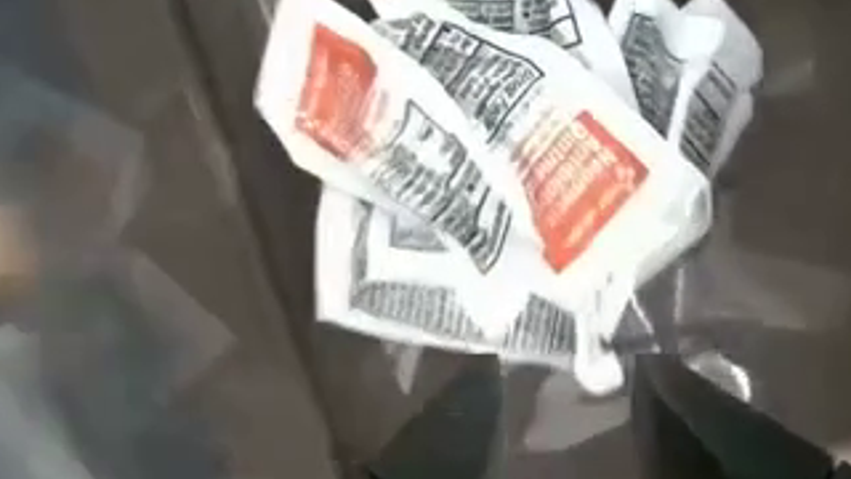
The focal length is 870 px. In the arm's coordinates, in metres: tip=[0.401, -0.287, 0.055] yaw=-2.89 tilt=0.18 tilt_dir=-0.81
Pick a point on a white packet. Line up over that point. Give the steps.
White packet: pixel (363, 115)
Spot straight below the gripper: (585, 322)
Offset right in the picture ≈ -0.038 m
Offset up in the picture ≈ 0.033 m
Picture right, in the arm's axes = (cos(yaw), sin(yaw)) = (cos(-2.89), sin(-2.89)) = (-0.969, -0.249)
Picture up, in the arm's axes = (-sin(yaw), cos(yaw)) = (0.249, -0.969)
Move = offset right × picture right + offset up × picture up = -0.038 × (-0.969, -0.249) + 0.033 × (0.249, -0.969) = (0.045, -0.023) m
Goal = tip + move = (0.401, -0.287) + (0.045, -0.023) = (0.446, -0.310) m
Length of the move = √(0.045² + (-0.023)²) = 0.051 m
Lined up before moving (within 0.02 m)? 0.051 ≥ 0.02, so no
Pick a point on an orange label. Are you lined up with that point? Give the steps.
Orange label: pixel (581, 174)
Spot straight below the gripper: (585, 322)
Offset right in the picture ≈ -0.002 m
Offset up in the picture ≈ 0.025 m
Picture right, in the arm's axes = (cos(yaw), sin(yaw)) = (cos(-2.89), sin(-2.89)) = (-0.969, -0.249)
Picture up, in the arm's axes = (-sin(yaw), cos(yaw)) = (0.249, -0.969)
Move = offset right × picture right + offset up × picture up = -0.002 × (-0.969, -0.249) + 0.025 × (0.249, -0.969) = (0.008, -0.024) m
Goal = tip + move = (0.401, -0.287) + (0.008, -0.024) = (0.409, -0.311) m
Length of the move = √(0.008² + (-0.024)²) = 0.025 m
Lined up (within 0.02 m)? 0.025 ≥ 0.02, so no
